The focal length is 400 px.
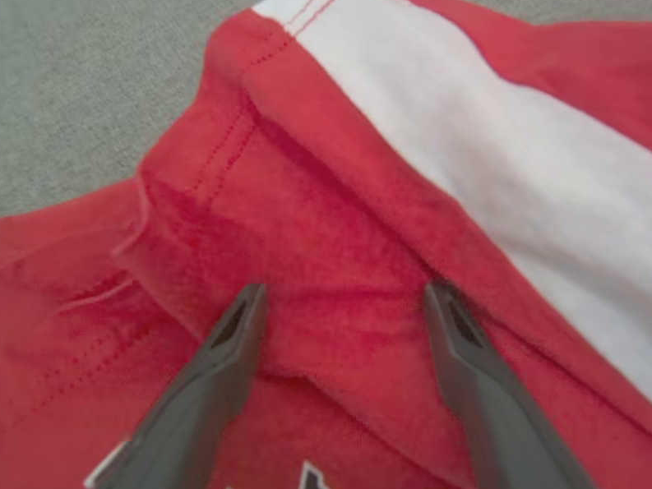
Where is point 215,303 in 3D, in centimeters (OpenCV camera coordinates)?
(-2.7, 1.5, 10.0)

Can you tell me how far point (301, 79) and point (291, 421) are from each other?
0.080 meters

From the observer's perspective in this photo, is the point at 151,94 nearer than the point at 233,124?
No

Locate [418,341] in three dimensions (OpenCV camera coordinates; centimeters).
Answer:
(2.2, 2.3, 9.5)

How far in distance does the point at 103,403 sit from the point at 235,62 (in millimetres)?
87

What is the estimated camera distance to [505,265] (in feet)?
0.283

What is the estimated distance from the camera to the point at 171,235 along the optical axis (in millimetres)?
99

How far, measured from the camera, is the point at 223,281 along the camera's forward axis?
3.98 inches

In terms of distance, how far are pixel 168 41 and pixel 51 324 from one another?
95 millimetres

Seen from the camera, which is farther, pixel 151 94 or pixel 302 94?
pixel 151 94

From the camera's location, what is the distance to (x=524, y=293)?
0.085 metres

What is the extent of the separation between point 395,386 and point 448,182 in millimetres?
48

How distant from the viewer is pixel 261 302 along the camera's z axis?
0.315 ft

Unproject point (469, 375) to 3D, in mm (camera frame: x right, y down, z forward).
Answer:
(27, 25, 74)

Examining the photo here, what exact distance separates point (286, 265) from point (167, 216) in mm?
31

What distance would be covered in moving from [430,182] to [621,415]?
0.065 metres

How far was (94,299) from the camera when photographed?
10.2 cm

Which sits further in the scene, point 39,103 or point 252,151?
point 39,103

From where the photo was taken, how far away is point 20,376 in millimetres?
96

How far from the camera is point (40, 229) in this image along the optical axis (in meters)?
0.108

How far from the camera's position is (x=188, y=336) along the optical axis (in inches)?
3.92
